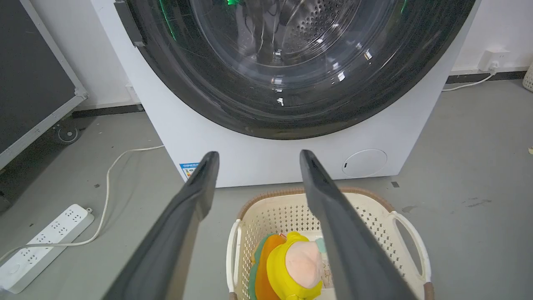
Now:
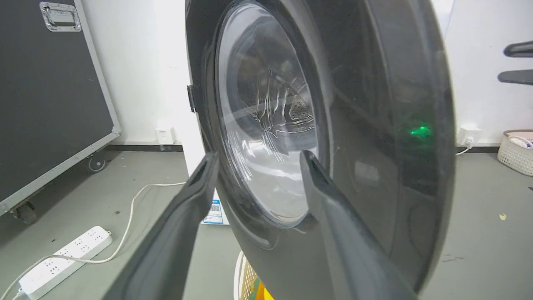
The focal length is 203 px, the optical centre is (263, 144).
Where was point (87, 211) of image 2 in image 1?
[63, 188]
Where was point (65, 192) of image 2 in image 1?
[39, 170]
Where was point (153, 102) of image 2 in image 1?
[114, 52]
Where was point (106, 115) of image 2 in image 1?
[62, 75]
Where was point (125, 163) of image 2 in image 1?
[101, 129]
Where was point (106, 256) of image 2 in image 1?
[88, 236]
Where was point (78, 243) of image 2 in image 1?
[55, 226]
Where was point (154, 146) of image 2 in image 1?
[130, 107]
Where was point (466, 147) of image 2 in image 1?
[489, 74]
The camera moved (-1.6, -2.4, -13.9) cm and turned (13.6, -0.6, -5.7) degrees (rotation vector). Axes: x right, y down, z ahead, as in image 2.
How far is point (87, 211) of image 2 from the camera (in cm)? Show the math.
In image 1: (63, 188)
Lens distortion: too large to triangulate
Depth ≈ 81.4 cm
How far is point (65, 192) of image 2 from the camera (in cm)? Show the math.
In image 1: (39, 170)
Lens distortion: too large to triangulate
Depth ≈ 92.7 cm
